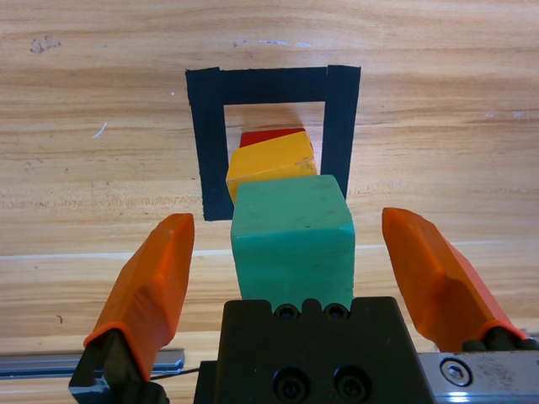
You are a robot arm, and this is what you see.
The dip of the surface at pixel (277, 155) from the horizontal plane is 90°.
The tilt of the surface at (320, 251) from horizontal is 2°.
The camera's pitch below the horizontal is 61°.
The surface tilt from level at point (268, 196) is 87°.
